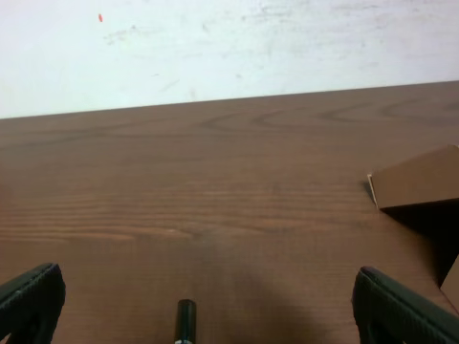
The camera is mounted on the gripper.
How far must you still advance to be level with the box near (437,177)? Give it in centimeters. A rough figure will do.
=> ~14 cm
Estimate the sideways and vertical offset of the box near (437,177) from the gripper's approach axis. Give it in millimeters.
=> 175 mm to the right / 33 mm down
